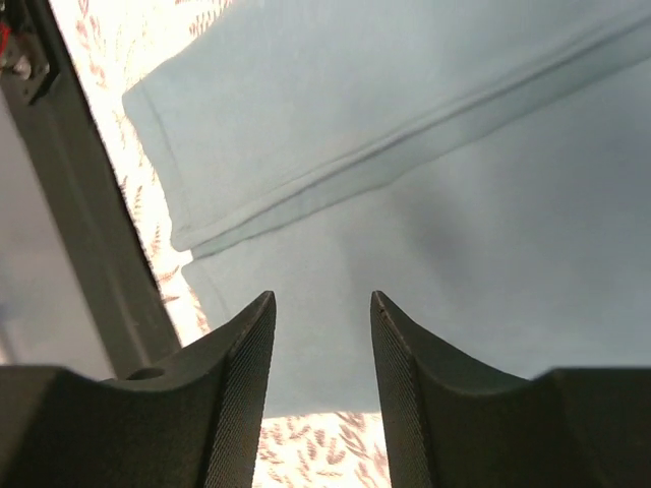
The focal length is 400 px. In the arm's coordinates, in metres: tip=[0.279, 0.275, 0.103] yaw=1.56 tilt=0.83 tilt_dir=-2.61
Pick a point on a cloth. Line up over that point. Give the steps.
Cloth: pixel (458, 153)
Going straight down, the gripper lands at: (394, 260)
Offset right in the image ≈ 0.032 m
Offset up in the image ≈ 0.055 m
Image right, in the arm's axes = (cos(yaw), sin(yaw)) = (cos(1.56), sin(1.56)) = (0.011, 1.000)
Image up, in the arm's axes = (-sin(yaw), cos(yaw)) = (-1.000, 0.011)
Move = offset right * image right + offset up * image up = 0.032 * (0.011, 1.000) + 0.055 * (-1.000, 0.011) = (-0.055, 0.033) m
Target = tip + move = (0.279, 0.275) + (-0.055, 0.033) = (0.224, 0.308) m
Length of the move = sqrt((-0.055)^2 + 0.033^2) = 0.064 m
Lined up before the move (within 0.02 m)? 0.064 >= 0.02, so no
